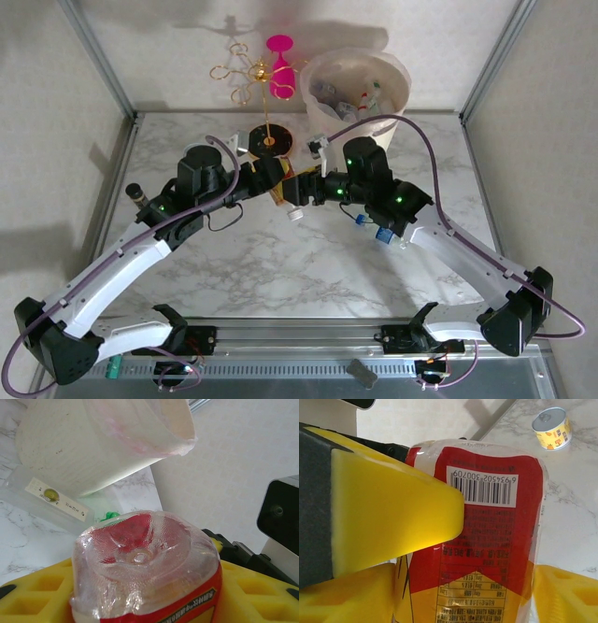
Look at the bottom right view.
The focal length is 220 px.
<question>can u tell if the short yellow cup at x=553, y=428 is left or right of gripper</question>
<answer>Right</answer>
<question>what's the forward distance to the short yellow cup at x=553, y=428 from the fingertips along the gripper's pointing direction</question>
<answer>0.405 m</answer>
